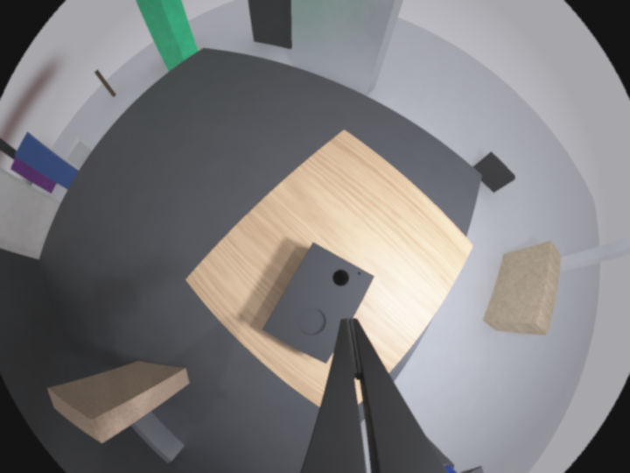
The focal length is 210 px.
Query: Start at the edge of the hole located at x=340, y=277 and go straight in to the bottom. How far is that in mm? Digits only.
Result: 40
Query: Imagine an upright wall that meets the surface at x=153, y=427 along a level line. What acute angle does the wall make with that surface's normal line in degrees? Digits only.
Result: 90
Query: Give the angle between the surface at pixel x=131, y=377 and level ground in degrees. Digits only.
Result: 90
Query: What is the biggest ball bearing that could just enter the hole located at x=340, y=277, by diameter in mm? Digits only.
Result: 24
